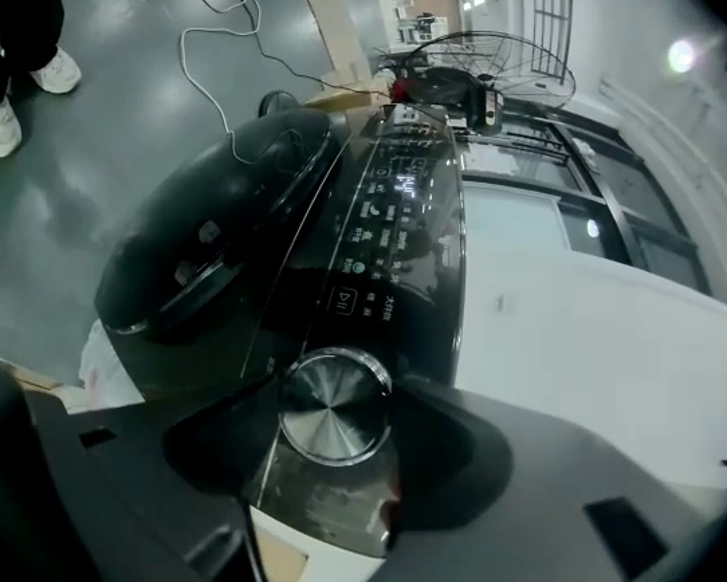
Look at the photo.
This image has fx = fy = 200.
[INFO] point (479, 196) → the silver dial seen at (334, 404) length: 1.959 m
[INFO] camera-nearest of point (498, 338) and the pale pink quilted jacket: no pale pink quilted jacket in view
[INFO] depth reading for point (474, 157): 1.732 m
[INFO] farther from lens, point (444, 141) or point (514, 323): point (514, 323)
